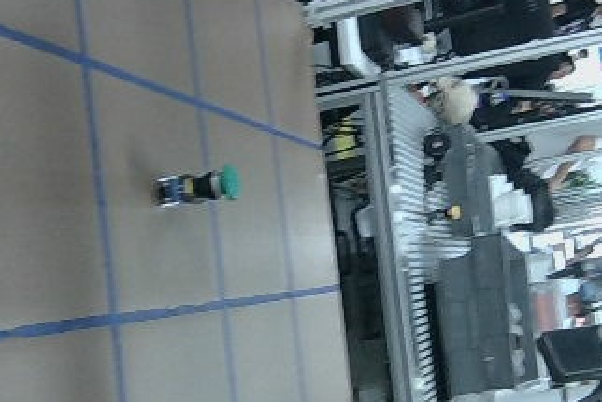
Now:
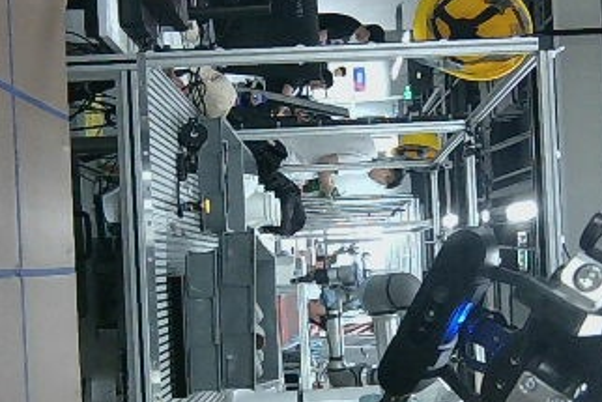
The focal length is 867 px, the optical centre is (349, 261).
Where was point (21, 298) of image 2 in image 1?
[293, 317]
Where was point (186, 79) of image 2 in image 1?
[426, 91]
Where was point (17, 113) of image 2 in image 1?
[278, 150]
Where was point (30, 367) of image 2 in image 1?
[306, 379]
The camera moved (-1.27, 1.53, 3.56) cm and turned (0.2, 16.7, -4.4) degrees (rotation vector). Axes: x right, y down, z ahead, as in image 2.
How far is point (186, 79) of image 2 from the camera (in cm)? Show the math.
Match in image 1: (426, 91)
Lens distortion: small
With the camera's turn undone = (426, 91) rotated by (-0.2, -16.7, 4.4) degrees = (184, 88)
Shift in y = 88 - 79 = 9 px, too small to triangulate
Estimated depth ~ 239.8 cm
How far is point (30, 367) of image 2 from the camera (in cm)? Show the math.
Match in image 1: (306, 379)
Lens distortion: small
With the camera's turn undone = (306, 379) rotated by (-0.2, -16.7, 4.4) degrees = (32, 375)
Shift in y = 375 - 367 = 8 px, too small to triangulate
Estimated depth ~ 114.5 cm
